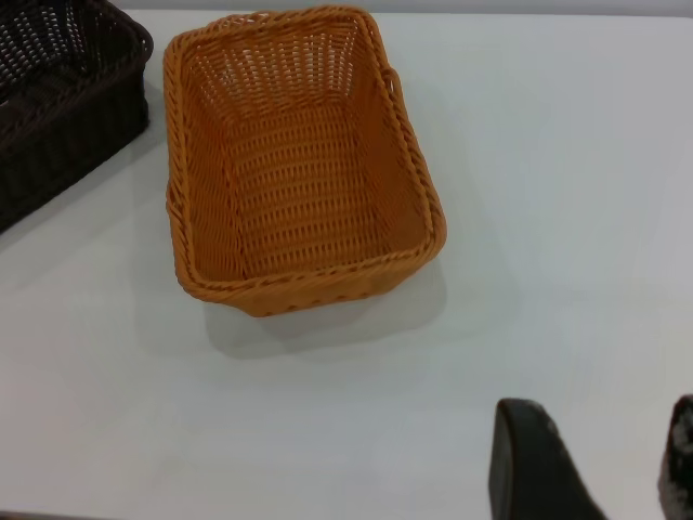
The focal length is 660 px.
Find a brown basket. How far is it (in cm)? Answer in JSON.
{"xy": [298, 163], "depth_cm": 62.8}
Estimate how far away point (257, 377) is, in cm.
51.5
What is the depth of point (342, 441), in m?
0.485
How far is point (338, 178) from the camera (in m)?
0.616
